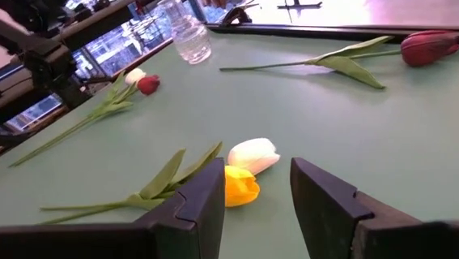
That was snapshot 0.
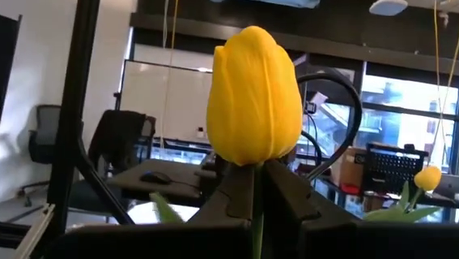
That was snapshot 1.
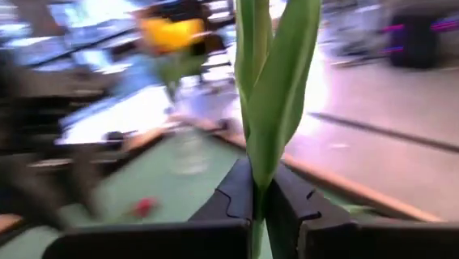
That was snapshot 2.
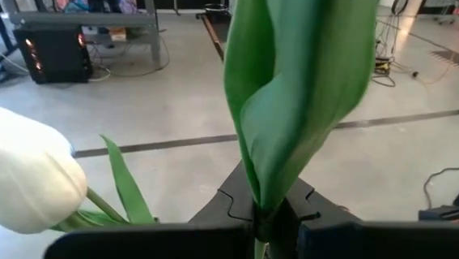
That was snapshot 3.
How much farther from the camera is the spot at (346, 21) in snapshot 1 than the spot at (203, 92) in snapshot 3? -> 38.1 inches
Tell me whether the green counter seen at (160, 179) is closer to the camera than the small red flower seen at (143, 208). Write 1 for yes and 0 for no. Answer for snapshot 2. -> 0
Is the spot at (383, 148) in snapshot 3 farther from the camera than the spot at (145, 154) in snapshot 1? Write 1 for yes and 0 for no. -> 0
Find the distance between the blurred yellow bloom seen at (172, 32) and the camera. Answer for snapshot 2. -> ~17.7 inches
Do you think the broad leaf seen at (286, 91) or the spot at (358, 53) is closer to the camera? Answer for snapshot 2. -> the broad leaf seen at (286, 91)
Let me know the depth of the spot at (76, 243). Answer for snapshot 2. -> ~1.4 inches
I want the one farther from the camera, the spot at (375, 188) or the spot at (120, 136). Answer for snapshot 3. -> the spot at (120, 136)
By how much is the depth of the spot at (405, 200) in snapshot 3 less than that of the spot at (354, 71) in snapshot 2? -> 43.6 inches
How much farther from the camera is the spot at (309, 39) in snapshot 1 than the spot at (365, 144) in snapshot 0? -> 129.2 inches
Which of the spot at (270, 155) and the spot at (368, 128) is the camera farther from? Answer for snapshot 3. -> the spot at (368, 128)
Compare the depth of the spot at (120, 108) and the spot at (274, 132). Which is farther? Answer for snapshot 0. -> the spot at (120, 108)
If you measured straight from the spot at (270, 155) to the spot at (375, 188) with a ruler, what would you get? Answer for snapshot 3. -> ~74.3 inches
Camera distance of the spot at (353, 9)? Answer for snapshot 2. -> ~125.0 inches
